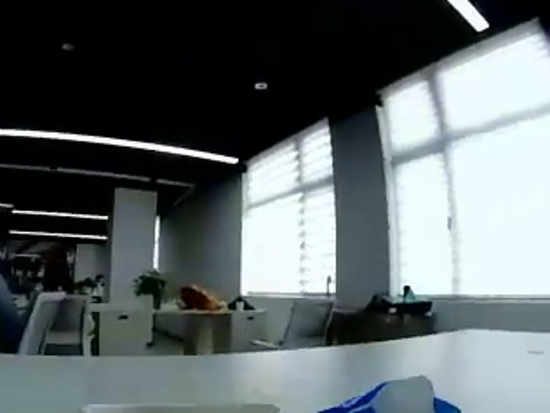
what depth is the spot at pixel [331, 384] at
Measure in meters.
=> It's 0.633 m away.
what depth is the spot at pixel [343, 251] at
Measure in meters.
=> It's 3.313 m away.
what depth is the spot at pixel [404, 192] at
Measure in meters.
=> It's 2.869 m away.
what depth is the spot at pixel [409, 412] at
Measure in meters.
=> It's 0.241 m away.
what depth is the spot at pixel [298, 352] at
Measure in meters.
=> It's 0.999 m away.
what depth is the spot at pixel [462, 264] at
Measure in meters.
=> It's 2.321 m away.
